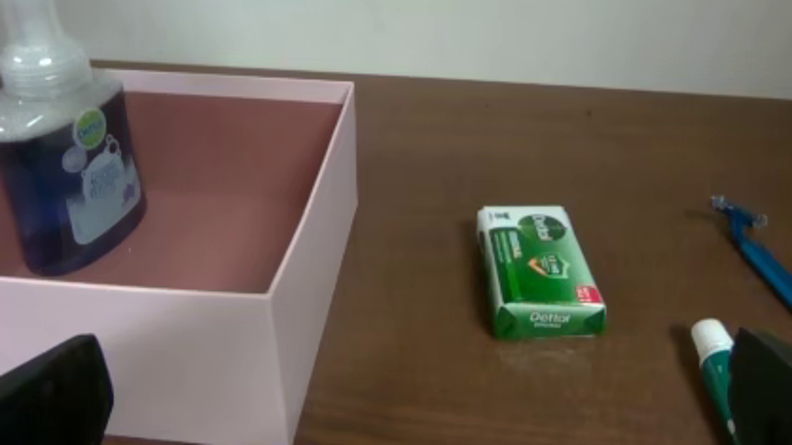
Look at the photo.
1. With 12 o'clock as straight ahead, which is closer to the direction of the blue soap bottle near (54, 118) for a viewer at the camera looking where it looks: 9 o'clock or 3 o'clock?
9 o'clock
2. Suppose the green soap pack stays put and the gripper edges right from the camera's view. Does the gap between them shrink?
yes
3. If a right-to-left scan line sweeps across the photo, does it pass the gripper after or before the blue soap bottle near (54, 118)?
before
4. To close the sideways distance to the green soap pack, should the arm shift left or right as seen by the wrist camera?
right
